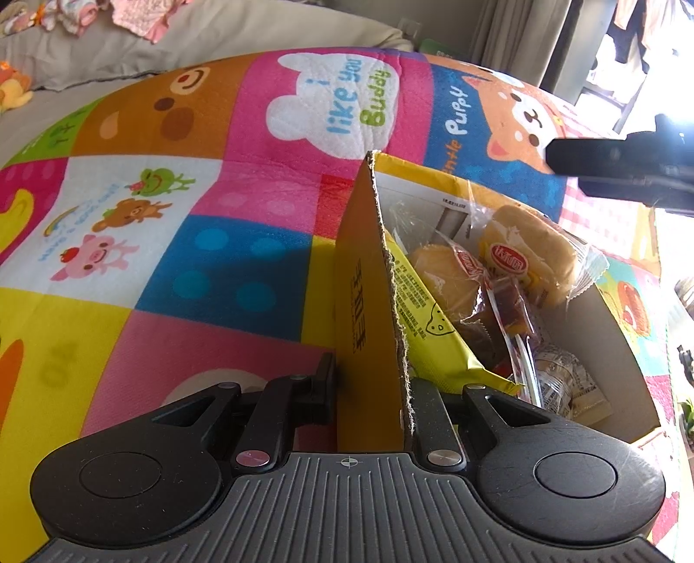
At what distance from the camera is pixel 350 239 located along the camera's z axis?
0.540ft

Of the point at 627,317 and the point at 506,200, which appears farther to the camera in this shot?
the point at 627,317

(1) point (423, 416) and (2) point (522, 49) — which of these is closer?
(1) point (423, 416)

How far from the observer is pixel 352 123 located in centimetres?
28.8

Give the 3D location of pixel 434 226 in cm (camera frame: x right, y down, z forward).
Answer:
(5.4, -4.0, 20.4)

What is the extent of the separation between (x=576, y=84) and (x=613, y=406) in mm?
832

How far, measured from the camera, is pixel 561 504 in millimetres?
40

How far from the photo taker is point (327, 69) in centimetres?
27.9

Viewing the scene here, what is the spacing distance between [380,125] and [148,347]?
0.278 meters

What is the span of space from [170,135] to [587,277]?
14.39 inches

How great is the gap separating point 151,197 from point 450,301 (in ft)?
0.842

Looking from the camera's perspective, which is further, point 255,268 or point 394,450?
point 255,268

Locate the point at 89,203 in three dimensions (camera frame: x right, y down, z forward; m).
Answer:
(-0.253, -0.081, 0.228)

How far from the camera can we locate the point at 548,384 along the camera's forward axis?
5.47 inches

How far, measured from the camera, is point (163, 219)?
0.215m

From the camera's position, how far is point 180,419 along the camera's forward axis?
0.238 ft

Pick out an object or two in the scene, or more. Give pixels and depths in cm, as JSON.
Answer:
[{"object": "wrapped bread bun", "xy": [529, 256], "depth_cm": 16.2}, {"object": "play mat", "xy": [216, 217], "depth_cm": 22.7}, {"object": "yellow cardboard box", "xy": [368, 303], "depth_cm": 11.8}, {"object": "yellow packet", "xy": [433, 329], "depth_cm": 12.5}]

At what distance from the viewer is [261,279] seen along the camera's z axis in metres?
0.194
